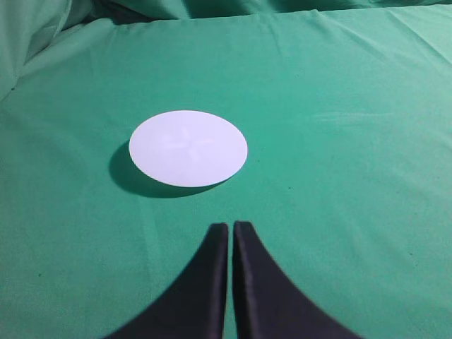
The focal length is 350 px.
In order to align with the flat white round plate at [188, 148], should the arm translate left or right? left
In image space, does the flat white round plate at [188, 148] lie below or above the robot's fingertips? above
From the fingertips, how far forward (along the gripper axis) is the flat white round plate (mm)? 221 mm
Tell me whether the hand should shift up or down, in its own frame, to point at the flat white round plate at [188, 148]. down
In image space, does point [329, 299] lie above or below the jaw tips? below
